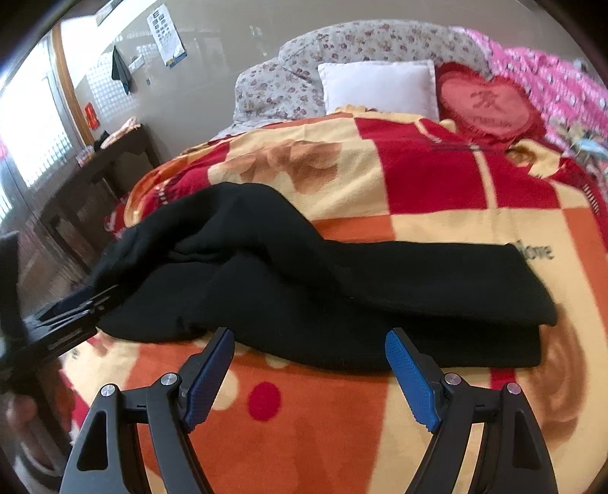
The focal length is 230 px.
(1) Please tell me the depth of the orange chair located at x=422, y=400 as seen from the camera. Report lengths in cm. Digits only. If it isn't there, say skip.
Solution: skip
(2) Where in the image do you see the black pants, and how far from the camera (in cm)? If it isn't there, say skip.
Solution: x=304, y=289, 19 cm
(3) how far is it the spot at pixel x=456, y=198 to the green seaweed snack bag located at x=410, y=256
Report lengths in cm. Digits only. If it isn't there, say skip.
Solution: skip
